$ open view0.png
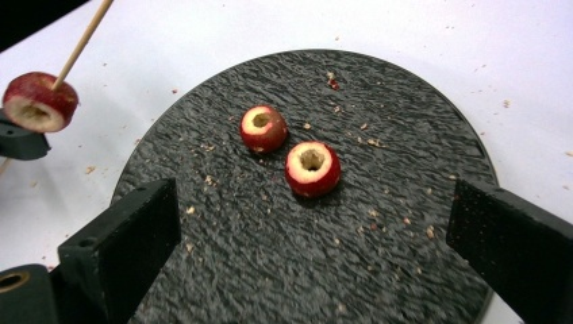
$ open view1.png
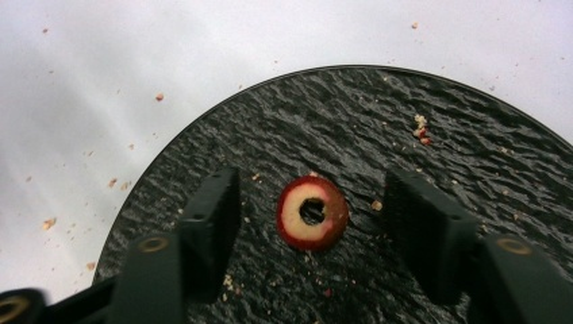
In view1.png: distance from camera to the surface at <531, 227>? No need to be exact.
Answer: 11 centimeters
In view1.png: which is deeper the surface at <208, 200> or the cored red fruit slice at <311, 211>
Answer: the cored red fruit slice at <311, 211>
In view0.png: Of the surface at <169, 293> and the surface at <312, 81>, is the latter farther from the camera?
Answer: yes
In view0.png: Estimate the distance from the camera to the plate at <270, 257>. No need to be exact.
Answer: 15 centimeters
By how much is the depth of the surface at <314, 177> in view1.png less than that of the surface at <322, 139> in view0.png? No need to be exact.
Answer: 7 centimeters
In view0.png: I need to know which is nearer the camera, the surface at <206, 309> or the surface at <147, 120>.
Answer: the surface at <206, 309>
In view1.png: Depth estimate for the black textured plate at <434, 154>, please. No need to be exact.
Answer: 12 centimeters
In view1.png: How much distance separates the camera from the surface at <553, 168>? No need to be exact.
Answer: 11 centimeters
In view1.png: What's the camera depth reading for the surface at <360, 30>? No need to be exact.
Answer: 16 centimeters
